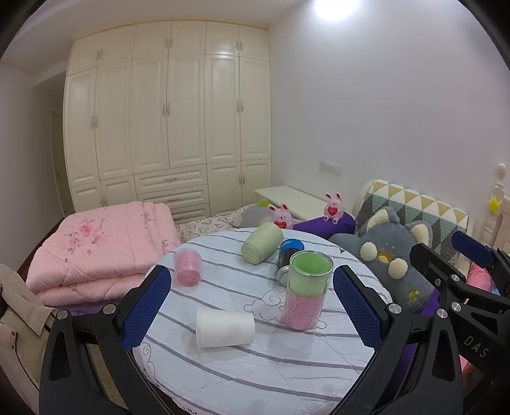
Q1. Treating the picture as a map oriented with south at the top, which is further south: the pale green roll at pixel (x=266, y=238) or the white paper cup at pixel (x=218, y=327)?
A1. The pale green roll

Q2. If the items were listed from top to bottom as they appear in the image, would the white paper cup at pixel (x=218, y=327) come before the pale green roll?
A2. No

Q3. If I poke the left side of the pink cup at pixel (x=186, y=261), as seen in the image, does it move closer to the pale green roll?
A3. Yes

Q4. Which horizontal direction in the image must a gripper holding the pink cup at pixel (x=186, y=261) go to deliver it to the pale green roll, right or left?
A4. Right

